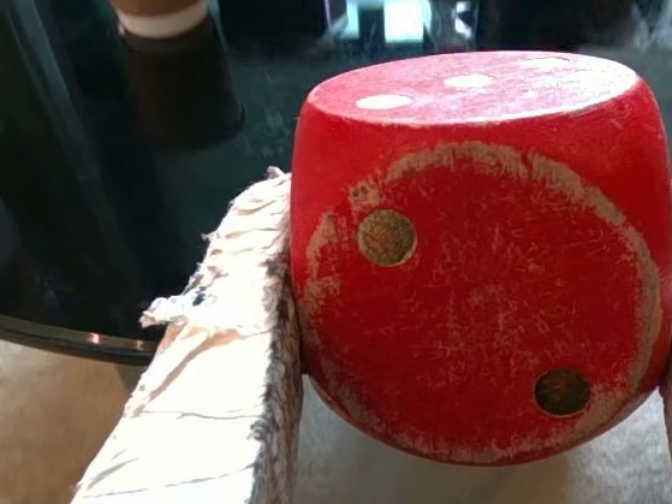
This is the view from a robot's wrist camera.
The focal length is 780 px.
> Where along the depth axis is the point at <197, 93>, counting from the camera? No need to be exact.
~18 in.
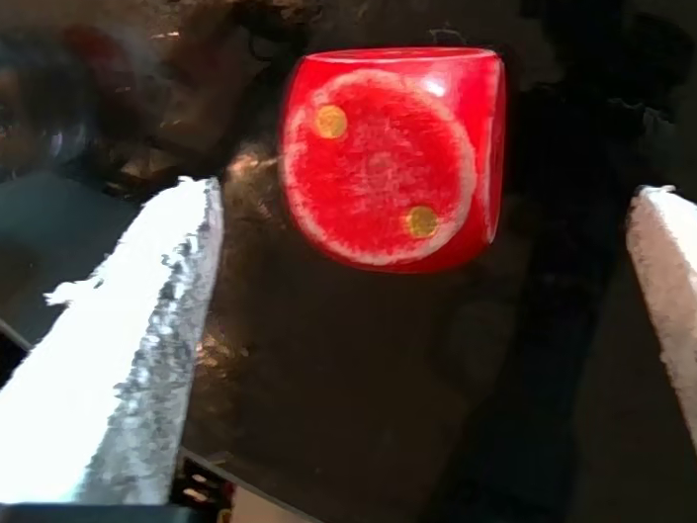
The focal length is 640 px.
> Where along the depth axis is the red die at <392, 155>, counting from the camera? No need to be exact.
~5 in.
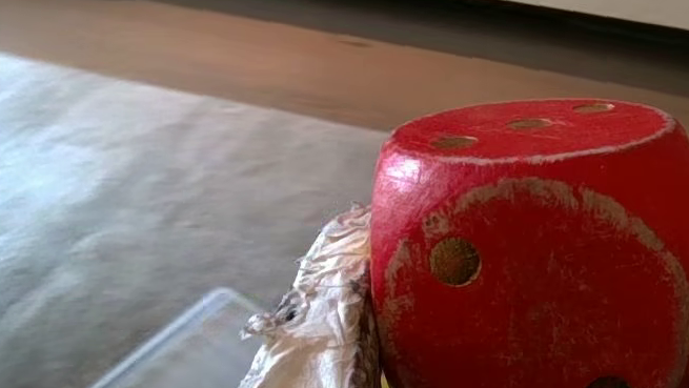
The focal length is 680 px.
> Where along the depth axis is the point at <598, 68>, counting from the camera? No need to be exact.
~53 in.
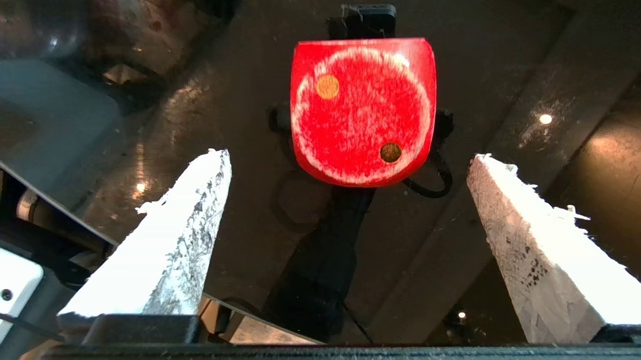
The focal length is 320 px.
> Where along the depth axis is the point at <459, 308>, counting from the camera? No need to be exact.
~8 in.
